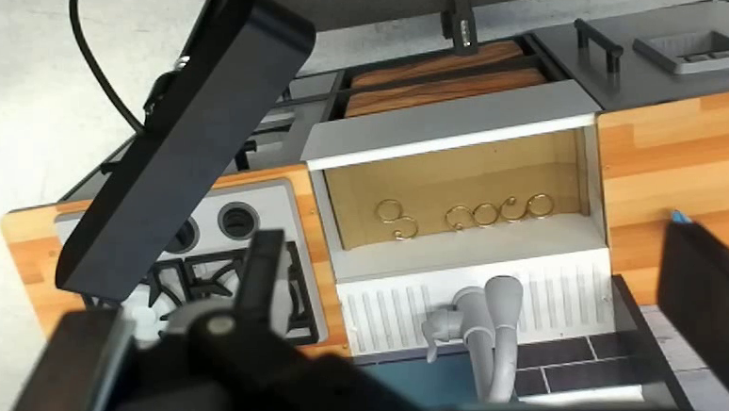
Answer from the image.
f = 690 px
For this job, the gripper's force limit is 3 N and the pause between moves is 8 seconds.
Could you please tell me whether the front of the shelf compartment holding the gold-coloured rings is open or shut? Open at the front
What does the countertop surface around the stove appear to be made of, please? It appears to be made of wood, or something with a wood-look finish.
Give me the range from the camera to point (19, 382). Answer in a sentence. I'd estimate 176.6 centimeters.
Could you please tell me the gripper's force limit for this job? The gripper's force limit for this job is 3 N.
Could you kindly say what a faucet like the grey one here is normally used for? It is normally used for turning a flow of water on and off and directing it.
